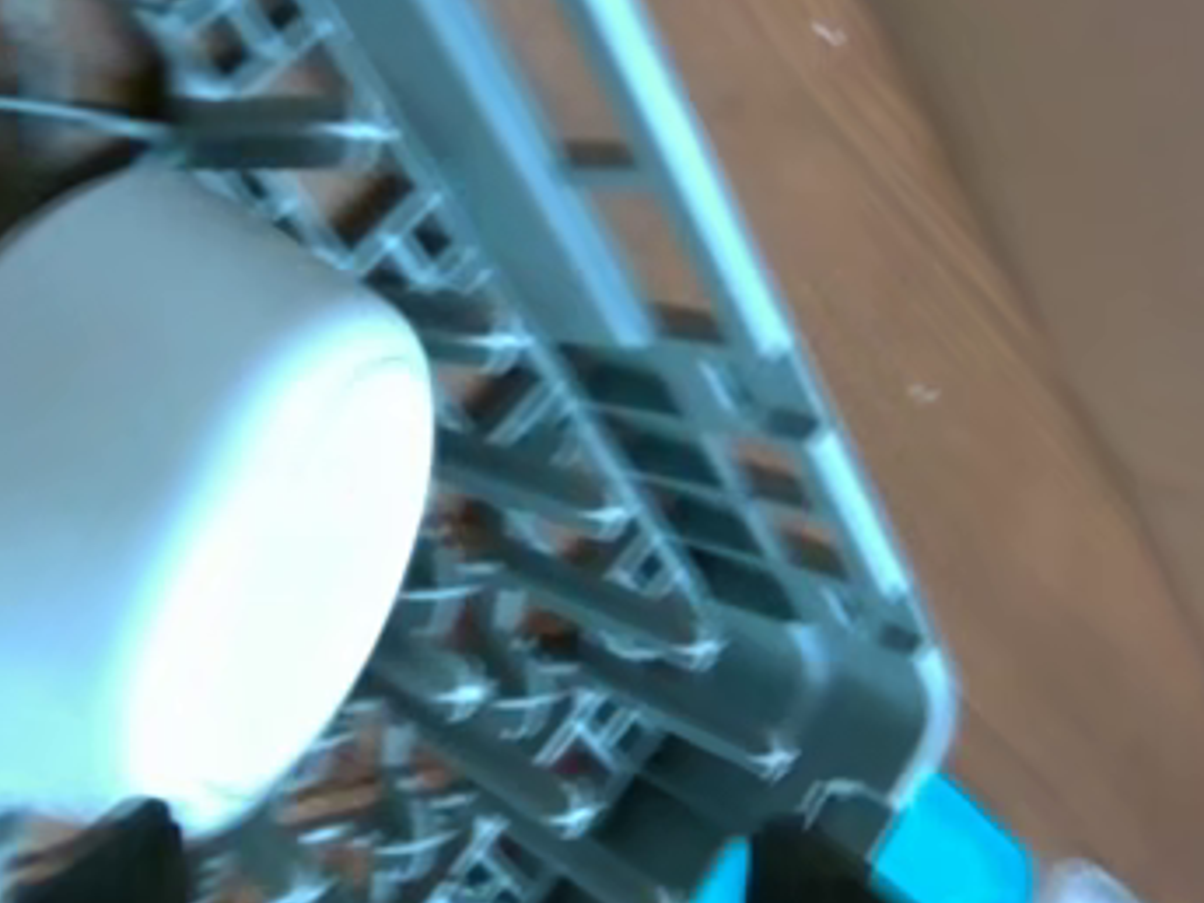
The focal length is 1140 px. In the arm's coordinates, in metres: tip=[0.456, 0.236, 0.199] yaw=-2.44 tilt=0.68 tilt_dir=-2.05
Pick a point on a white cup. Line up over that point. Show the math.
White cup: pixel (134, 502)
Spot straight below the gripper: (86, 574)
Gap right in the picture ≈ 0.008 m
Gap up in the picture ≈ 0.011 m
Picture right, in the arm's axes = (cos(yaw), sin(yaw)) = (cos(-2.44), sin(-2.44)) = (-0.764, -0.645)
Picture up, in the arm's axes = (-sin(yaw), cos(yaw)) = (0.645, -0.764)
Move = gap right · picture right + gap up · picture up = 0.008 · (-0.764, -0.645) + 0.011 · (0.645, -0.764) = (0.001, -0.014) m
Goal = tip + move = (0.456, 0.236) + (0.001, -0.014) = (0.457, 0.222) m
Length of the move = √(0.001² + (-0.014)²) = 0.014 m
Already lined up (within 0.02 m)? 0.014 < 0.02, so yes
